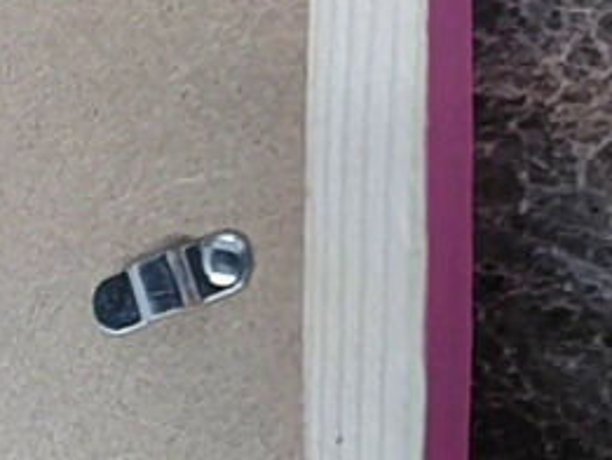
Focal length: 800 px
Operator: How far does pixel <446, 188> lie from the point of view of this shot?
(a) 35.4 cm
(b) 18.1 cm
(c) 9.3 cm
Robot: c
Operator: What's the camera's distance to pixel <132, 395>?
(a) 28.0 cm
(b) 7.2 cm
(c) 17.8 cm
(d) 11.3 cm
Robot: d
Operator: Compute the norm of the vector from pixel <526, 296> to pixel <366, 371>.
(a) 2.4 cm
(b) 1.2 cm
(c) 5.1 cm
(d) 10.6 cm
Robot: a
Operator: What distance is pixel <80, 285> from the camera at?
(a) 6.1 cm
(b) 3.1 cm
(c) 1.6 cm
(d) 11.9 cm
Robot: d
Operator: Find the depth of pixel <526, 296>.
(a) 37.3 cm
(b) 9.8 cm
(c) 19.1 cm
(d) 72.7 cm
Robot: b
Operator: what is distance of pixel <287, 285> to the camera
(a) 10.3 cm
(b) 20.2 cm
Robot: a
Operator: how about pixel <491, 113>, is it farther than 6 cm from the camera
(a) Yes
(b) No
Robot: a
